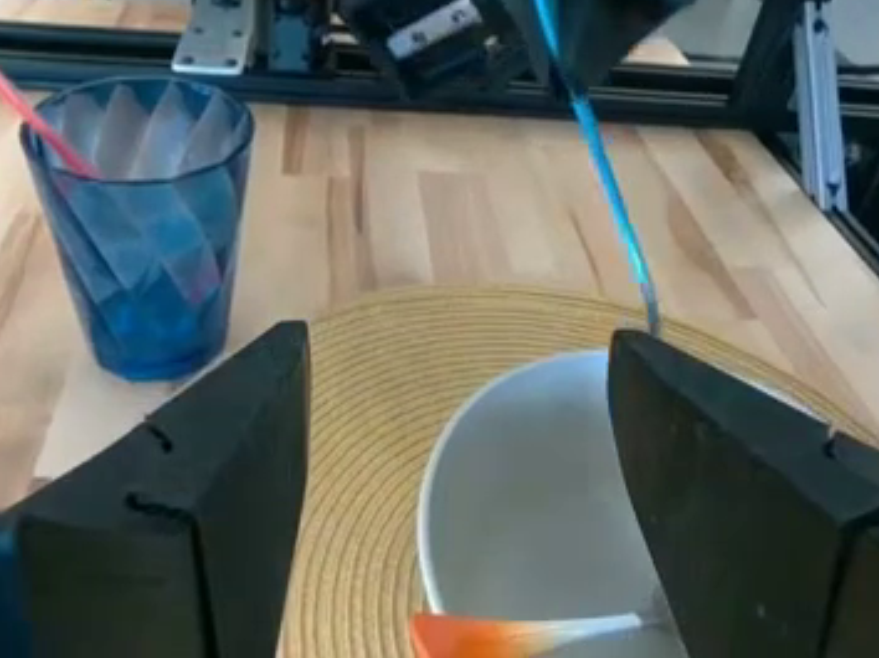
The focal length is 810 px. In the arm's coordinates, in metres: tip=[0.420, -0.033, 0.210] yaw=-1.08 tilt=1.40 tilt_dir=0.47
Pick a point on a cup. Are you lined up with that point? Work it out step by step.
Cup: at (147, 239)
Where the gripper would land, going straight down: below the image
Gap right in the image ~ -0.097 m
Gap up in the image ~ 0.178 m
Image right, in the arm's axes = (cos(yaw), sin(yaw)) = (cos(-1.08), sin(-1.08)) = (0.471, -0.882)
Image up, in the arm's axes = (-sin(yaw), cos(yaw)) = (0.882, 0.471)
Move = gap right * image right + gap up * image up = -0.097 * (0.471, -0.882) + 0.178 * (0.882, 0.471) = (0.111, 0.169) m
Target = tip + move = (0.420, -0.033) + (0.111, 0.169) = (0.531, 0.136) m
Distance to move = sqrt(0.111**2 + 0.169**2) = 0.202 m
Lined up (within 0.02 m)? 0.202 >= 0.02, so no
